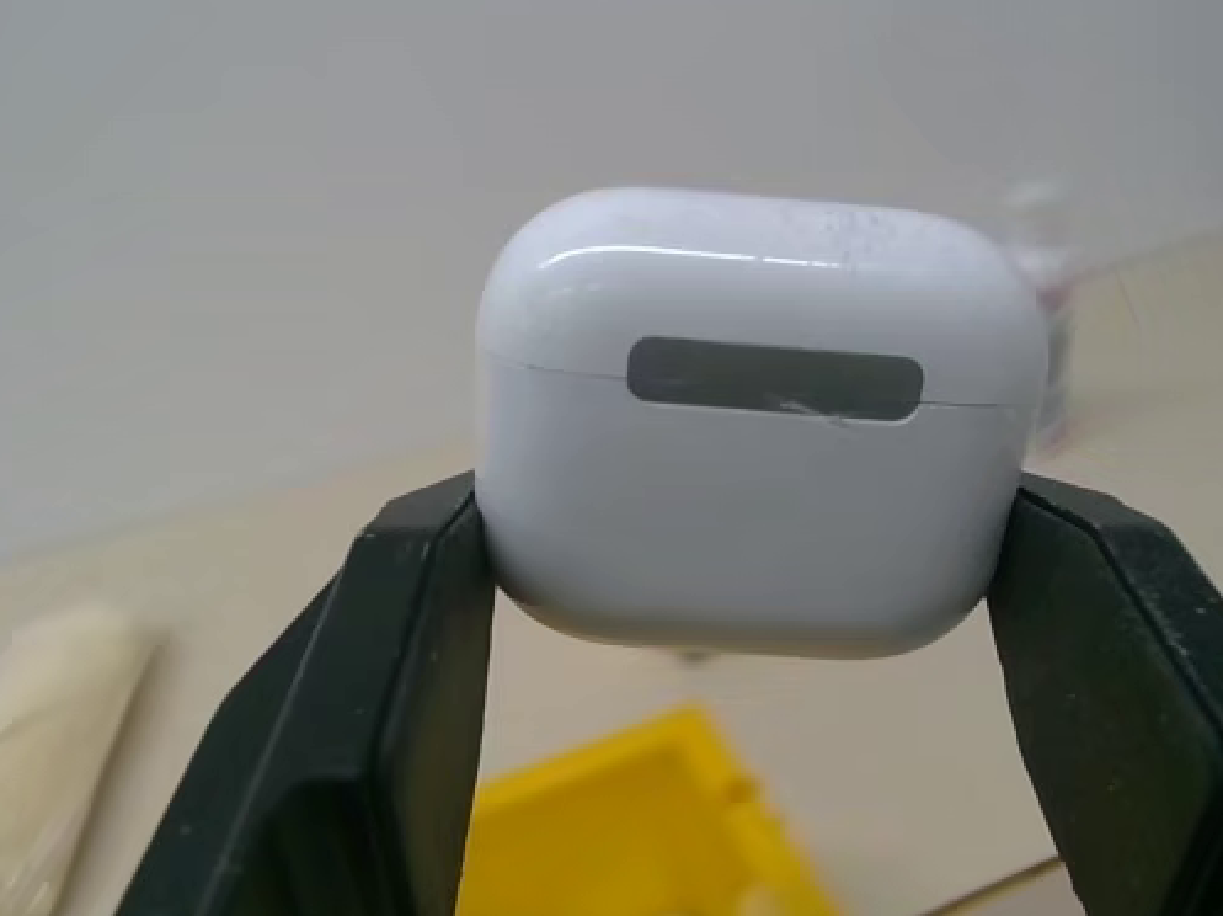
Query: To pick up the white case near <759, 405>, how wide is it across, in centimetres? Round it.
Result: 5cm, roughly.
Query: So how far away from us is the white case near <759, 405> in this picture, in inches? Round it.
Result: Roughly 3in.
